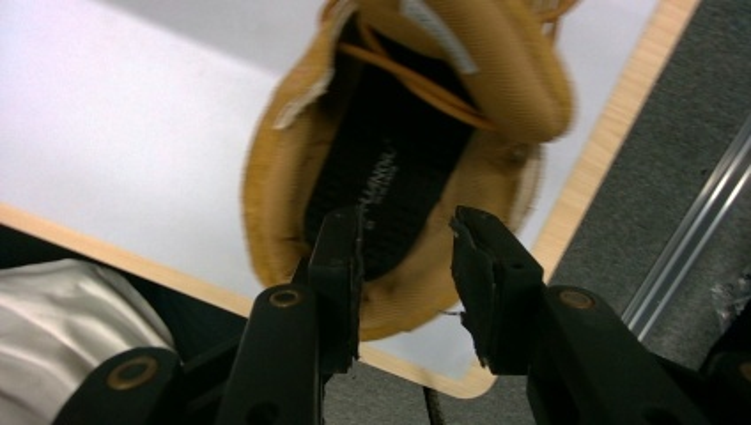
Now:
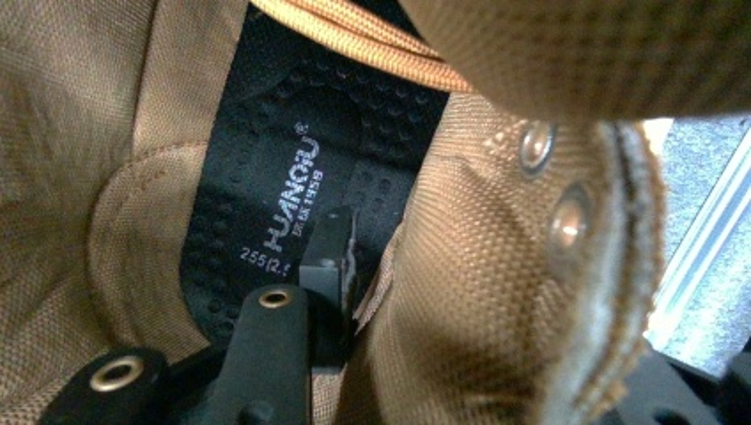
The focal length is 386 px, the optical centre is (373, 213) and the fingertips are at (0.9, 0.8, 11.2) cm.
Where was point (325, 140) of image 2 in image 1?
[400, 149]
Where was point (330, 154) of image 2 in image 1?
[403, 157]
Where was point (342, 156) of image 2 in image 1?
[410, 159]
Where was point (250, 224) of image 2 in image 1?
[349, 193]
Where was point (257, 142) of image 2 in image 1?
[357, 146]
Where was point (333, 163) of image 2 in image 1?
[404, 163]
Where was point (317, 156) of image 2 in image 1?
[395, 157]
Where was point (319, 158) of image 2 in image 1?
[396, 159]
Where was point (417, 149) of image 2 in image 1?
[451, 159]
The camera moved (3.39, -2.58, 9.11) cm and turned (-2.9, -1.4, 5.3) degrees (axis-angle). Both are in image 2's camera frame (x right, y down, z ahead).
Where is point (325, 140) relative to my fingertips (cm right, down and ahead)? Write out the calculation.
In image 1: (400, 149)
Lens distortion: small
With the camera's turn undone = (400, 149) rotated by (2.9, 1.4, -5.3) degrees = (403, 126)
Shift in x = 403 − 325 = 78 px
Pixels from centre = 403 − 373 = 30 px
Depth = (focal length × move right − pixels from centre × move ahead) ÷ shift = (386 × 3.39 − 30 × 9.11) ÷ 78 = (1308.54 − 273.3) ÷ 78 = 1035.24 ÷ 78 = 13.3 cm
Right of the camera = (x − centre x) × depth ÷ focal length = (325 − 373) × 13.3 ÷ 386 = -1.7 cm
Down from the camera = (y − centre y) × depth ÷ focal length = (140 − 213) × 13.3 ÷ 386 = -2.5 cm
Offset = (right, down, depth) − fingertips = (-1.7, -2.5, 13.3) − (0.9, 0.8, 11.2) = (-2.6, -3.3, 2.1) cm
Would the fingertips close on that exact spot? no
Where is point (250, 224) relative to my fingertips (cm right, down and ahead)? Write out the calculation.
In image 1: (349, 193)
Lens distortion: small
With the camera's turn undone = (349, 193) rotated by (2.9, 1.4, -5.3) degrees = (356, 175)
Shift in x = 356 − 250 = 106 px
Pixels from centre = 356 − 373 = -17 px
Depth = (focal length × move right − pixels from centre × move ahead) ÷ shift = (386 × 3.39 − (-17) × 9.11) ÷ 106 = (1308.54 − (-154.87)) ÷ 106 = 1463.41 ÷ 106 = 13.8 cm
Right of the camera = (x − centre x) × depth ÷ focal length = (250 − 373) × 13.8 ÷ 386 = -4.4 cm
Down from the camera = (y − centre y) × depth ÷ focal length = (224 − 213) × 13.8 ÷ 386 = 0.4 cm
Offset = (right, down, depth) − fingertips = (-4.4, 0.4, 13.8) − (0.9, 0.8, 11.2) = (-5.3, -0.4, 2.6) cm
Would the fingertips close on that exact spot? no
